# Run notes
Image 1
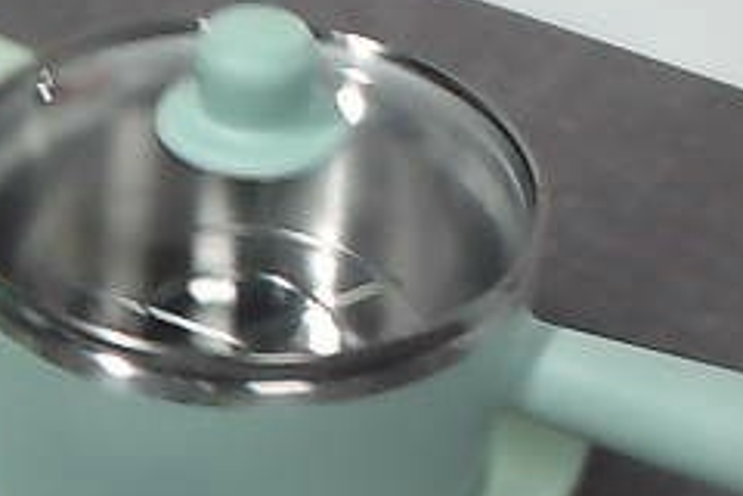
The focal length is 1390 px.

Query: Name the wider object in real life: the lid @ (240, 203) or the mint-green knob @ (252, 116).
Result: lid
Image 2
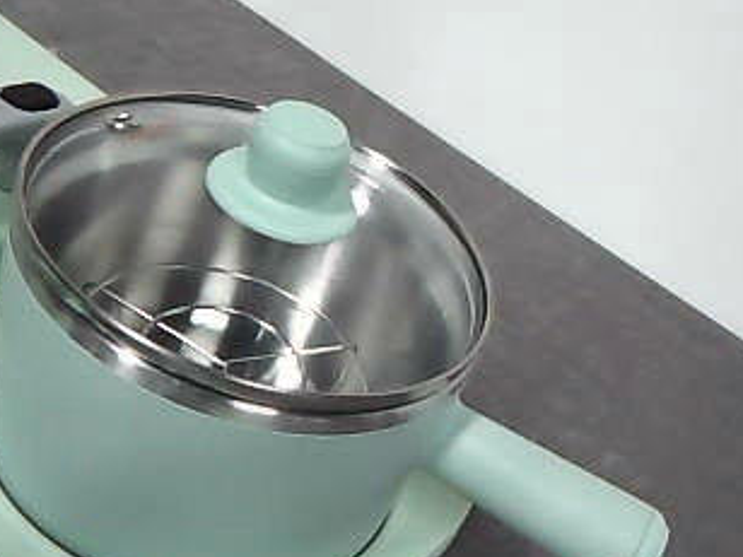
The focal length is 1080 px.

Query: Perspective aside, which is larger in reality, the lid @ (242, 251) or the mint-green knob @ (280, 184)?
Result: lid
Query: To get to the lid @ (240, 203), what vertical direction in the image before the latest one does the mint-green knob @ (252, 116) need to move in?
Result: down
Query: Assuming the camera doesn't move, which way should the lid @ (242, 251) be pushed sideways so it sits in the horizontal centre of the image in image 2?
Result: right
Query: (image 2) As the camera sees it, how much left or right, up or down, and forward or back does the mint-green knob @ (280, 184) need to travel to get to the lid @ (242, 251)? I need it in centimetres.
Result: 2.1 to the left, 1.4 down, 6.7 forward
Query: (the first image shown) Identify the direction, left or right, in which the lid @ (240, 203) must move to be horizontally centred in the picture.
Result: right
